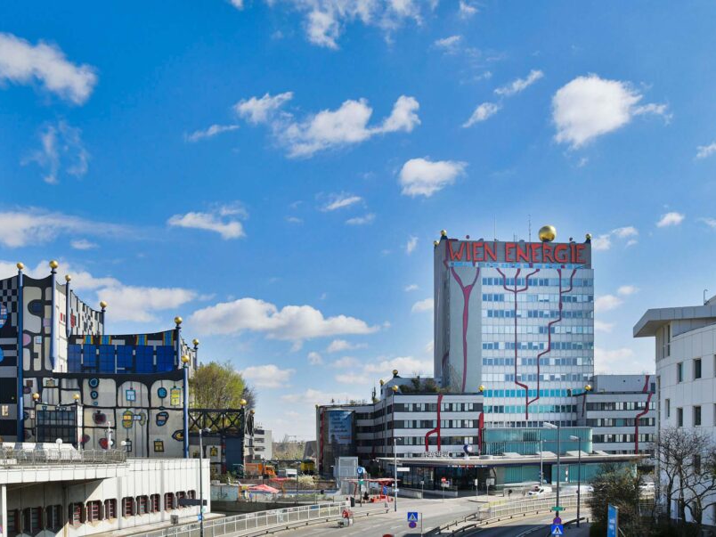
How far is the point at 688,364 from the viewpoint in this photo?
49.4 meters

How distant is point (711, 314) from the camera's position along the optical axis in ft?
168

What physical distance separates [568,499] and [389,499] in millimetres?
17769

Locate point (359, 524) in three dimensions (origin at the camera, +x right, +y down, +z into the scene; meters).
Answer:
(0.08, 19.07, 56.11)

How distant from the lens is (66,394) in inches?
2941

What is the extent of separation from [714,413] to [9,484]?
131ft

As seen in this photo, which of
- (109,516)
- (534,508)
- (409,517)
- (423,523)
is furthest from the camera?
(534,508)

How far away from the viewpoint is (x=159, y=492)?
55.3m

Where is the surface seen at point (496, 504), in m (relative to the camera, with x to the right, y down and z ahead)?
(12.48, 21.31, 68.44)

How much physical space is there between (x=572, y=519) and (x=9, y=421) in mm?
56133

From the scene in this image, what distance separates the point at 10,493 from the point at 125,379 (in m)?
34.3

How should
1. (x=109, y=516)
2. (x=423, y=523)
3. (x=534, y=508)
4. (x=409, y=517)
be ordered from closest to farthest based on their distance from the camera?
(x=409, y=517) → (x=109, y=516) → (x=423, y=523) → (x=534, y=508)

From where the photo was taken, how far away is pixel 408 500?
258 feet

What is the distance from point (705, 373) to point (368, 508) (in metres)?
33.3

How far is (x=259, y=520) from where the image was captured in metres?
50.5

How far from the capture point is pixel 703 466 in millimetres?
42819

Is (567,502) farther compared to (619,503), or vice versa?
(567,502)

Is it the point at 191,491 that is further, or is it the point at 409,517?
the point at 191,491

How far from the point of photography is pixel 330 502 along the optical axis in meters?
63.0

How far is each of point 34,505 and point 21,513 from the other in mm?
925

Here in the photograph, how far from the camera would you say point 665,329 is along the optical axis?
55299mm

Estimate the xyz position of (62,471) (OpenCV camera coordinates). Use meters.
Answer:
(-16.00, 11.00, 40.51)

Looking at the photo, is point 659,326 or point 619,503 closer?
point 619,503
